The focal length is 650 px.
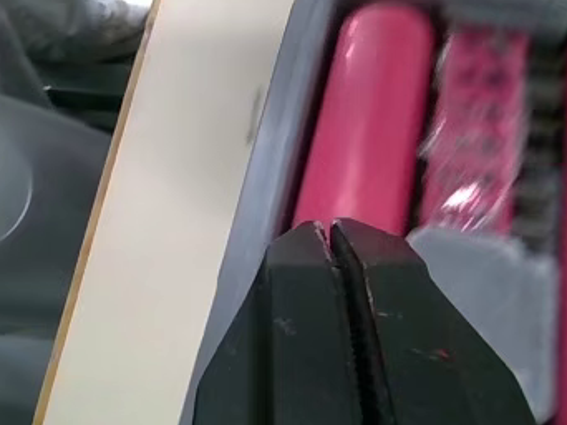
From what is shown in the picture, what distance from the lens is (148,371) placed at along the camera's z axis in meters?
0.13

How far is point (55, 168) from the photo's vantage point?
248 mm

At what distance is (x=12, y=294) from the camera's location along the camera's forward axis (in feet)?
0.78

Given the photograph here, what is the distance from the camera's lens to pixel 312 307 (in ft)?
0.23

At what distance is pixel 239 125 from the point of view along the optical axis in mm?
148

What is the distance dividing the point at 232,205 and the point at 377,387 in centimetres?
8.4

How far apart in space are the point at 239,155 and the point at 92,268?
0.133 ft

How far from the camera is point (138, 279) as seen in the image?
13.7cm

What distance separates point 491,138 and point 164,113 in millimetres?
73

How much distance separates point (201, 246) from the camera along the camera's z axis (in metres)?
0.14

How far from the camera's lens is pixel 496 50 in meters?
0.13

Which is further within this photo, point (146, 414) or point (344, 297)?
point (146, 414)

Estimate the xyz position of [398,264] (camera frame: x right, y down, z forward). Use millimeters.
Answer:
(13, 6, 76)

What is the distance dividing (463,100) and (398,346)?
8.0 cm

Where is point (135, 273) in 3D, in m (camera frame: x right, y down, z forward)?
(-0.032, 0.013, 0.138)

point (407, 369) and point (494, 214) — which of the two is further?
point (494, 214)

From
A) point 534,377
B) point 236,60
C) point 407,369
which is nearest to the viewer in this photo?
point 407,369

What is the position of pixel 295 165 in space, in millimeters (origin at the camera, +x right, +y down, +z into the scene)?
(2, -10, 131)

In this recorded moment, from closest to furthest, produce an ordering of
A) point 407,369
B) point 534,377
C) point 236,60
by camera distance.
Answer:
point 407,369, point 534,377, point 236,60

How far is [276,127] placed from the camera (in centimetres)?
13.3

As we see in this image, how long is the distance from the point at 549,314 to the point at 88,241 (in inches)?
3.79

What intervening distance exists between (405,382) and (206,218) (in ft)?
0.28
